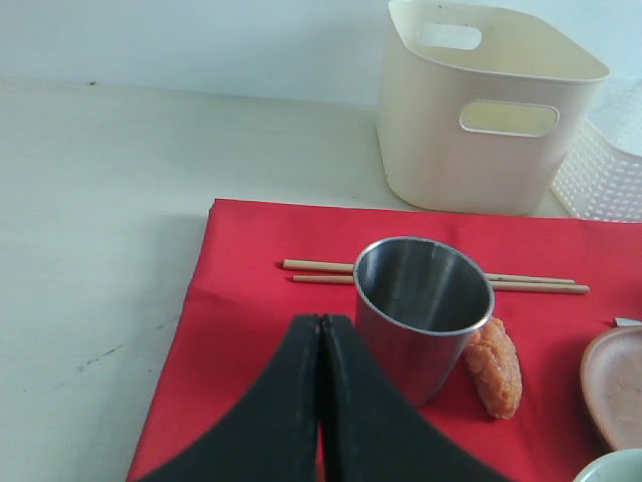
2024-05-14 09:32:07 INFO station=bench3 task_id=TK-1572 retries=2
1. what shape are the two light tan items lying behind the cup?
They're long, thin, straight sticks.
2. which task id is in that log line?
The task id is TK-1572.
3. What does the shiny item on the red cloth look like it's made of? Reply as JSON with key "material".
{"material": "metal"}
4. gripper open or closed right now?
Looks closed
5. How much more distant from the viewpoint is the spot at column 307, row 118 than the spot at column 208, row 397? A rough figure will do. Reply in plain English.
13in, approximately.
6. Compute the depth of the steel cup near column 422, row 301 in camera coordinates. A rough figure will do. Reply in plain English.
I'd say 13in.
